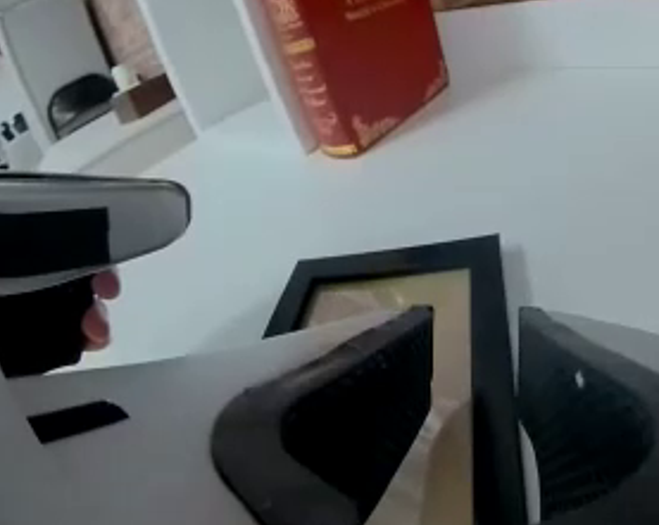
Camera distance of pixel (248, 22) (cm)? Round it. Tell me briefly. Measured from the camera, pixel (248, 22) is 27 cm away.
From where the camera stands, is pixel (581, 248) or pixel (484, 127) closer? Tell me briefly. Of pixel (581, 248) and pixel (484, 127), the lower depth value goes to pixel (581, 248).
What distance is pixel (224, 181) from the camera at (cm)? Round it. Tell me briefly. The range from the camera to pixel (224, 181) is 38 cm.
